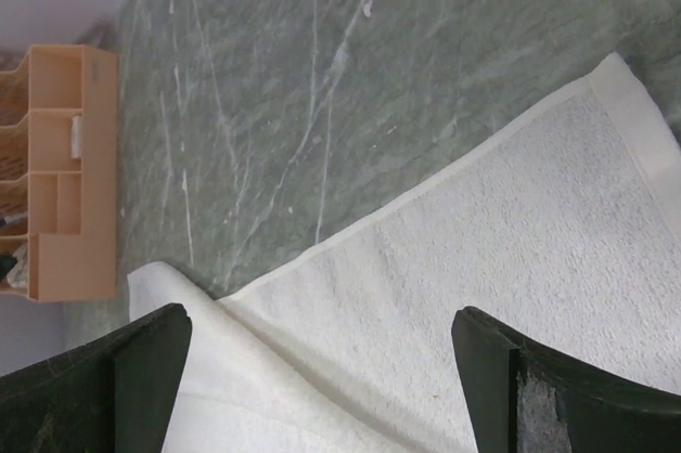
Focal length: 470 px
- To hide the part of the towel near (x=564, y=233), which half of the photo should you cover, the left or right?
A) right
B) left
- A
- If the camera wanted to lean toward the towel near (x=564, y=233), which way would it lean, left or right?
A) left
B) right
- B
